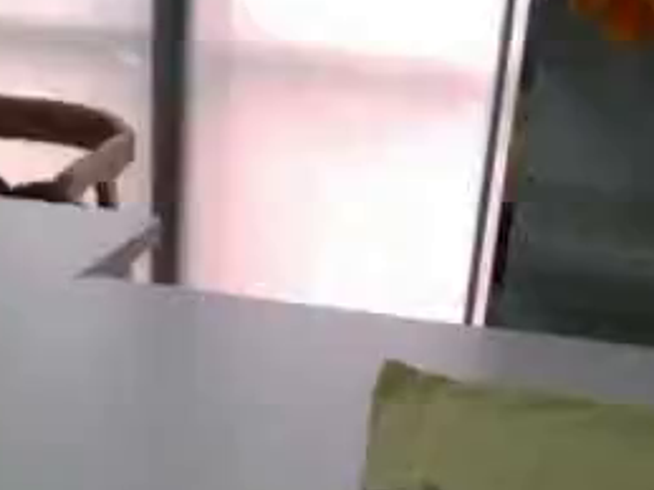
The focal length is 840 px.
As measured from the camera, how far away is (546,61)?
4.727 ft

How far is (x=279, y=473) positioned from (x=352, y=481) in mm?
37

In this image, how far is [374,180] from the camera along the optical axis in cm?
176.7

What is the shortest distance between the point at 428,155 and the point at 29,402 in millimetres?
1343

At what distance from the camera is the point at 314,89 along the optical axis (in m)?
1.750

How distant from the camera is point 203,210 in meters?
1.868

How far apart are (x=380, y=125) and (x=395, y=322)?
3.762 feet

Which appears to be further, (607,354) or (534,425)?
(607,354)

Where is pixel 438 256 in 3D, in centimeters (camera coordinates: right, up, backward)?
(24.0, -2.6, -177.9)

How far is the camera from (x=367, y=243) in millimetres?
1806

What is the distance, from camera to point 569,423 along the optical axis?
48.6cm

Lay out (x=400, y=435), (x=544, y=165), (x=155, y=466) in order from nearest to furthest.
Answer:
(x=155, y=466)
(x=400, y=435)
(x=544, y=165)

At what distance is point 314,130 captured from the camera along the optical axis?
5.811ft

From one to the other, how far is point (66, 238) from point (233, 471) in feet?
1.384

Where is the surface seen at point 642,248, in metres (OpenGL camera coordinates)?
(0.446, -0.006, -1.156)

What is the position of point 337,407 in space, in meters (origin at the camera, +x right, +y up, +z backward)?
(0.006, -0.096, -0.487)

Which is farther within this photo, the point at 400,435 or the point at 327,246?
the point at 327,246

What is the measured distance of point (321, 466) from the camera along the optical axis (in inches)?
16.62

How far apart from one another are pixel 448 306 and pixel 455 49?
53.6 cm

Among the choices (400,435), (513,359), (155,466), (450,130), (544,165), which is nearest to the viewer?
(155,466)

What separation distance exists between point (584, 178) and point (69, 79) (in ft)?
3.662

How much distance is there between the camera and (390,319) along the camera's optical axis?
2.075 ft
